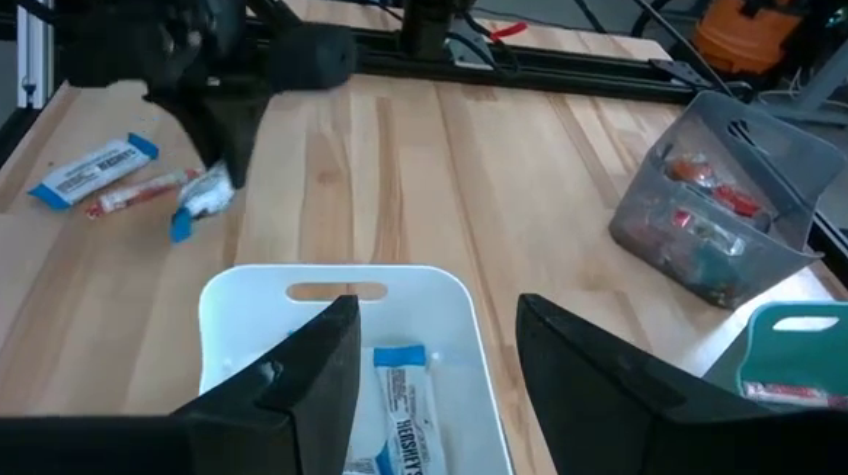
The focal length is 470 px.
Which half of the photo should I crop off to remove the part of the teal bin at <821, 359>, right or left?
(A) left (B) right

(B) right

If x were measured rightward from the left edge, which of the teal bin at <821, 359> and the image centre would have the higher x, the centre or the object?
(A) the centre (B) the object

(B) the object

